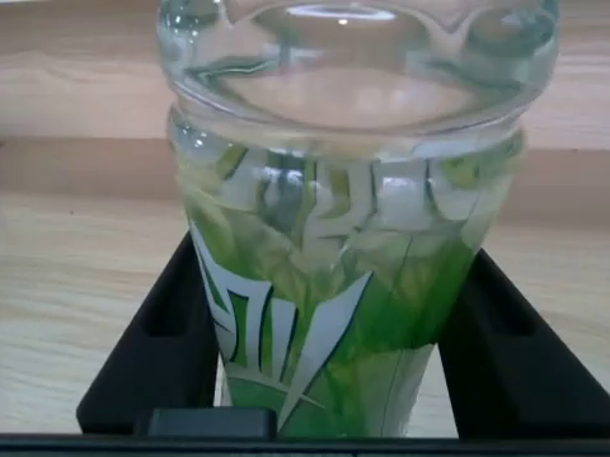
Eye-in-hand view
What's the distance from my viewpoint to the spot at (577,321) (m)?
approximately 0.229 meters
The spot at (561,259) or the spot at (491,390), farther from camera?
the spot at (561,259)
depth from camera for the spot at (9,417)
Give it in m.
approximately 0.198 meters
For this image, determine the depth of the spot at (128,113). Give it in m.
approximately 0.464 meters
Which object has the greater depth, the spot at (20,141) or the spot at (440,429)?
the spot at (20,141)
